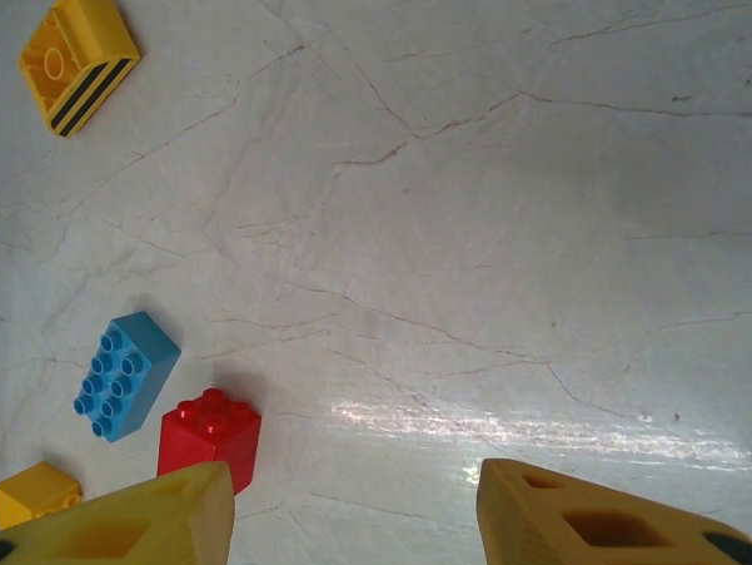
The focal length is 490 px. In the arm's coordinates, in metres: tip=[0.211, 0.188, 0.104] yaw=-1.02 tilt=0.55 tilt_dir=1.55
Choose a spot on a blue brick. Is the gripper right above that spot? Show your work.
Blue brick: pixel (128, 377)
Spot straight below the gripper: (472, 358)
Error right in the picture: about -0.162 m
Error up in the picture: about -0.025 m
Picture right, in the arm's axes = (cos(yaw), sin(yaw)) = (cos(-1.02), sin(-1.02)) = (0.523, -0.852)
Picture up, in the arm's axes = (-sin(yaw), cos(yaw)) = (0.852, 0.523)
Move = error right * picture right + error up * picture up = -0.162 * (0.523, -0.852) + (-0.025) * (0.852, 0.523) = (-0.106, 0.125) m
Goal = tip + move = (0.211, 0.188) + (-0.106, 0.125) = (0.105, 0.313) m
Length of the move = sqrt((-0.106)^2 + 0.125^2) = 0.164 m
Lined up (within 0.02 m)? 0.164 >= 0.02, so no
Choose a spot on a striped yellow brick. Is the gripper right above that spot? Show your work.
Striped yellow brick: pixel (78, 46)
Spot straight below the gripper: (472, 358)
Error right in the picture: about -0.165 m
Error up in the picture: about 0.123 m
Picture right, in the arm's axes = (cos(yaw), sin(yaw)) = (cos(-1.02), sin(-1.02)) = (0.523, -0.852)
Picture up, in the arm's axes = (-sin(yaw), cos(yaw)) = (0.852, 0.523)
Move = error right * picture right + error up * picture up = -0.165 * (0.523, -0.852) + 0.123 * (0.852, 0.523) = (0.019, 0.205) m
Goal = tip + move = (0.211, 0.188) + (0.019, 0.205) = (0.230, 0.393) m
Length of the move = sqrt(0.019^2 + 0.205^2) = 0.206 m
Lined up (within 0.02 m)? 0.206 >= 0.02, so no
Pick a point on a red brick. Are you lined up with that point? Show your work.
Red brick: pixel (210, 432)
Spot straight below the gripper: (472, 358)
Error right in the picture: about -0.103 m
Error up in the picture: about -0.039 m
Picture right, in the arm's axes = (cos(yaw), sin(yaw)) = (cos(-1.02), sin(-1.02)) = (0.523, -0.852)
Picture up, in the arm's axes = (-sin(yaw), cos(yaw)) = (0.852, 0.523)
Move = error right * picture right + error up * picture up = -0.103 * (0.523, -0.852) + (-0.039) * (0.852, 0.523) = (-0.087, 0.067) m
Goal = tip + move = (0.211, 0.188) + (-0.087, 0.067) = (0.124, 0.255) m
Length of the move = sqrt((-0.087)^2 + 0.067^2) = 0.110 m
Lined up (within 0.02 m)? 0.110 >= 0.02, so no
